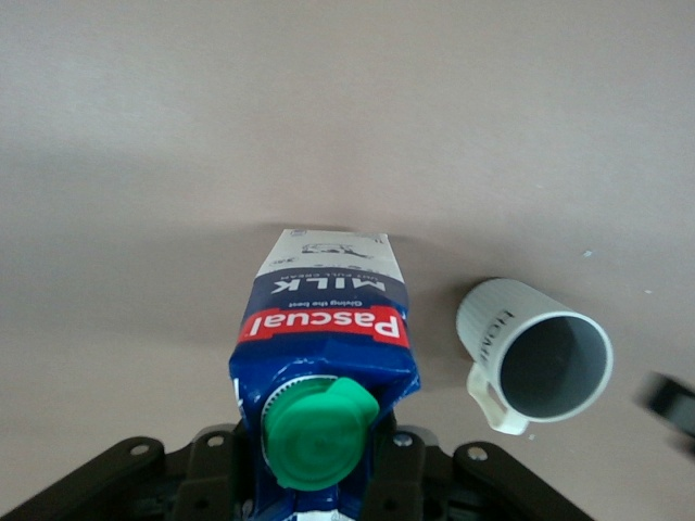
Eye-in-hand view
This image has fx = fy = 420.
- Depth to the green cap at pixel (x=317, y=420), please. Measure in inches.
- 4.6 inches
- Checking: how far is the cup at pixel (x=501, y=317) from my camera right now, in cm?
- 29.2 centimeters
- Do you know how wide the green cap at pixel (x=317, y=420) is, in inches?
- 1.1 inches
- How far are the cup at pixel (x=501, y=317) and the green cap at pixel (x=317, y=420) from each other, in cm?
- 21.0 centimeters
